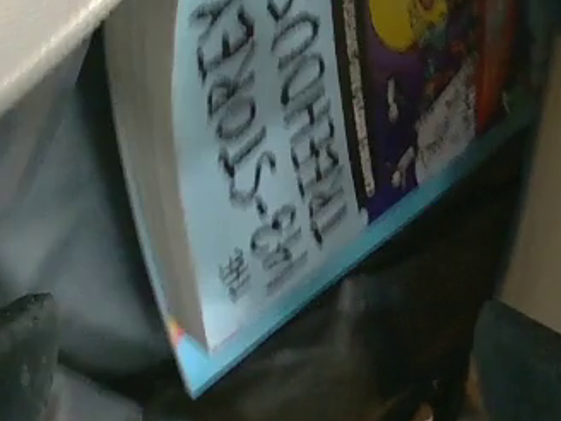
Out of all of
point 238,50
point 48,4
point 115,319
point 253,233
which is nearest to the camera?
point 48,4

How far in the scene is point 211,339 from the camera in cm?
21.5

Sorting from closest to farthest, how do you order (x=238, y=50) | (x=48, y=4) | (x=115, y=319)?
1. (x=48, y=4)
2. (x=238, y=50)
3. (x=115, y=319)

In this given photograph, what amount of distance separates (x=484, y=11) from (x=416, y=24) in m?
0.035

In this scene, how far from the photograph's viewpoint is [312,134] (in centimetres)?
19.1

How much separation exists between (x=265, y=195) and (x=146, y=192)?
3.2 centimetres

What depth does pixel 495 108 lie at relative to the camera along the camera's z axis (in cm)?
26.1

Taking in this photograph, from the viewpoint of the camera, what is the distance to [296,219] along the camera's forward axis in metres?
0.208

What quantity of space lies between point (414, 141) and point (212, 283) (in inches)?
3.19

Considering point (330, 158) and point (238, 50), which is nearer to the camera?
point (238, 50)

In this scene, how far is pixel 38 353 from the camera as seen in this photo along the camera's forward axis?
13.9 cm

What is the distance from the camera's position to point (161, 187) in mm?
172

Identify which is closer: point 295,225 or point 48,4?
point 48,4

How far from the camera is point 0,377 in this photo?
0.120 m

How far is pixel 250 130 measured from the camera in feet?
0.567

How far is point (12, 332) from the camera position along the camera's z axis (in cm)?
12.5

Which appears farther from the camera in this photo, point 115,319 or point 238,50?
point 115,319

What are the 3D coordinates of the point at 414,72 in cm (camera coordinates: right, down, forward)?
(3.8, -3.9, 21.1)

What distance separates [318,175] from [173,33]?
0.074m

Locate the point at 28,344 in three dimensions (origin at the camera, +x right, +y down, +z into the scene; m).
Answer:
(-0.046, 0.024, 0.133)

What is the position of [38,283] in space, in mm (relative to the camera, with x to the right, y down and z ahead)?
(-70, 21, 212)

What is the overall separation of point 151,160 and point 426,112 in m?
0.098

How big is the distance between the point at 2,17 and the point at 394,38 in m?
0.109
